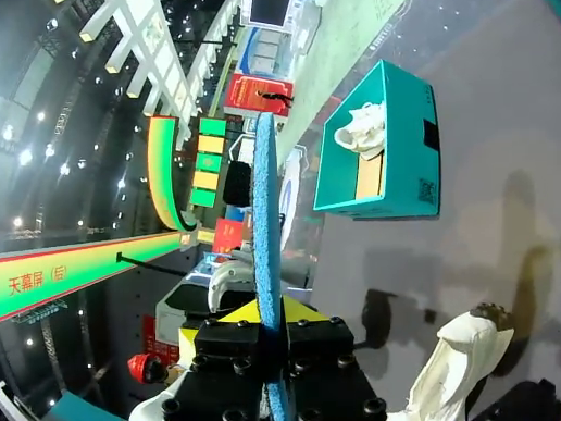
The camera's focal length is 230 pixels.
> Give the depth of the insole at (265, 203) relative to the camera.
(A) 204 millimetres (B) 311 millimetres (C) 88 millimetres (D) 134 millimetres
C
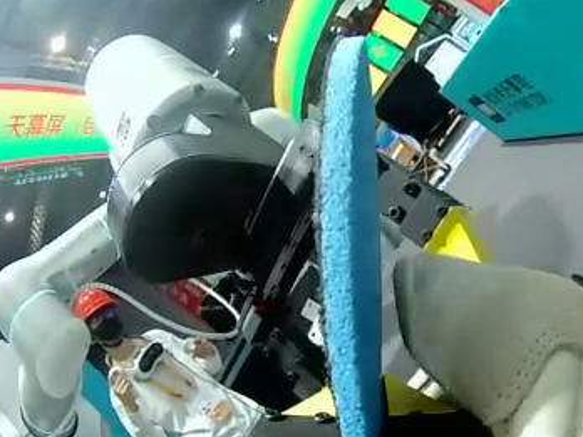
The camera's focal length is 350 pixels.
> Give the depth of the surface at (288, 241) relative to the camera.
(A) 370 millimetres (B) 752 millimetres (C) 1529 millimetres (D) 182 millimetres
D
